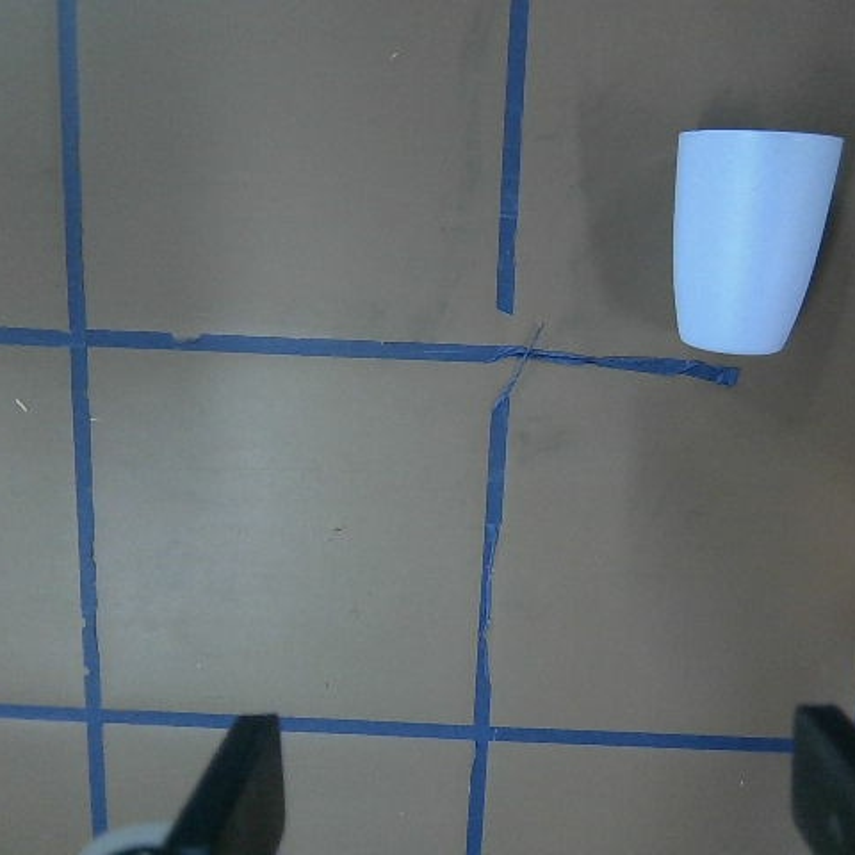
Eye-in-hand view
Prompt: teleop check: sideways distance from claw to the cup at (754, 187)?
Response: I'd say 0.119 metres to the right.

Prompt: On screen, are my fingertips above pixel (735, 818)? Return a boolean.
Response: True.

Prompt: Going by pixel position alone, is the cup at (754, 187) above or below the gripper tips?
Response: In the photo, the cup at (754, 187) is above the gripper tips.

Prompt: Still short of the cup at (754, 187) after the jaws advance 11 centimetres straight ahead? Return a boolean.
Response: True

